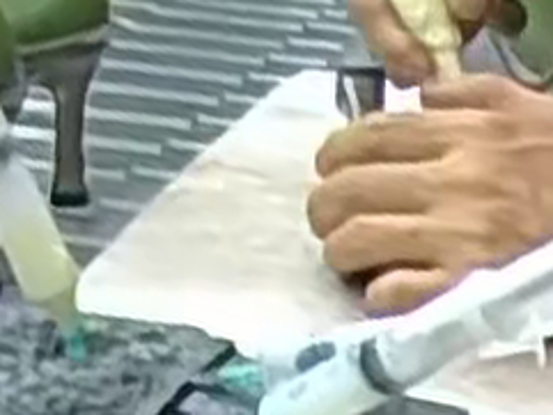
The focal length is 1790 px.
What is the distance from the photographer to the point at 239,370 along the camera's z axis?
1.710 ft

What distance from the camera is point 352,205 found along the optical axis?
0.680 meters

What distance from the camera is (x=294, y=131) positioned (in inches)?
36.04

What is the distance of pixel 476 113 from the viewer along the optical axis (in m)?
0.685

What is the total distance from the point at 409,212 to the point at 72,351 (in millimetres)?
178

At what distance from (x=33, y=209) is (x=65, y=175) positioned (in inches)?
16.66

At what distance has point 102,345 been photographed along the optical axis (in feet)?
1.779

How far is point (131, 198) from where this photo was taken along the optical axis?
1.008 m

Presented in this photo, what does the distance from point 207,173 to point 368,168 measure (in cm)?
16.4

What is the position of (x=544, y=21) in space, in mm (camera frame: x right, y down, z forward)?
(152, -105, 1020)

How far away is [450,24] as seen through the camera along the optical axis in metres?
0.738

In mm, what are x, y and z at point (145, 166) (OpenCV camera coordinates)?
(-77, -24, 1061)

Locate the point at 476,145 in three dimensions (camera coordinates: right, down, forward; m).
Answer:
(0.075, -0.023, 0.674)

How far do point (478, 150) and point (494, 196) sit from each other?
24 mm

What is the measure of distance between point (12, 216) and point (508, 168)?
0.212 metres

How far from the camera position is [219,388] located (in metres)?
0.511

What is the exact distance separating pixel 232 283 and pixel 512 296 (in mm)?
293

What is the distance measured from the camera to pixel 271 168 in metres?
0.858
